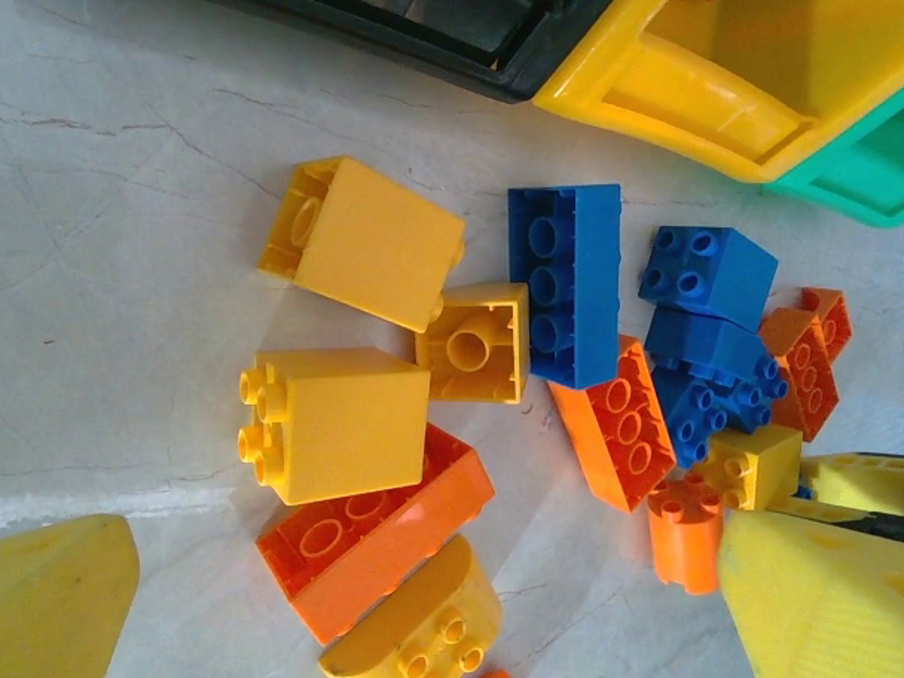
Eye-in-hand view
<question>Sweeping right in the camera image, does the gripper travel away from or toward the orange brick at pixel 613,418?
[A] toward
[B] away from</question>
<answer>[A]</answer>
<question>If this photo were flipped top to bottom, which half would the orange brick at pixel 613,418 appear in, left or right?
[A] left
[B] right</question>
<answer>[B]</answer>
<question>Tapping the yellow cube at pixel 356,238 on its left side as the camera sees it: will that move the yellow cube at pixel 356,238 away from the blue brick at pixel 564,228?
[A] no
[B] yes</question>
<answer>[A]</answer>
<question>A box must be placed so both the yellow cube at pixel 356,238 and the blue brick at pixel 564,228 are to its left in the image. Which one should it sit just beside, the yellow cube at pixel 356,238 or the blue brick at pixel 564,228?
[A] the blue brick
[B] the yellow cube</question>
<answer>[A]</answer>
